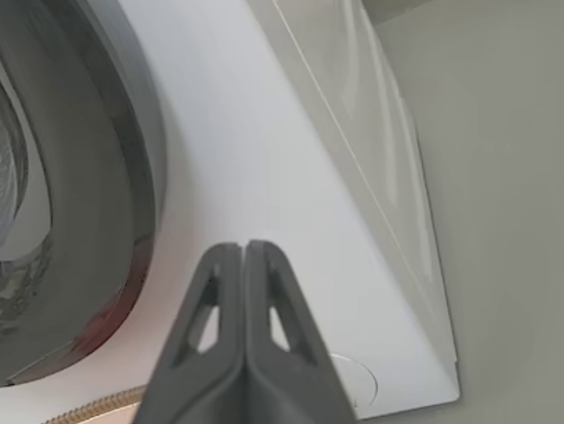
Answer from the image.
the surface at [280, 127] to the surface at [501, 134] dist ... 0.441 metres.
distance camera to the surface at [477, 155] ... 0.737 metres.
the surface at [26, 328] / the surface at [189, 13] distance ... 0.243 metres.
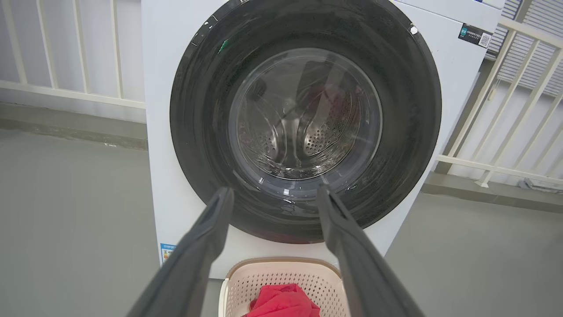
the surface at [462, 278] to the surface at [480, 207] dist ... 0.505 metres.
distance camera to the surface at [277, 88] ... 0.377 metres.
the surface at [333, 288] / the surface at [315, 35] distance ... 0.509 metres.
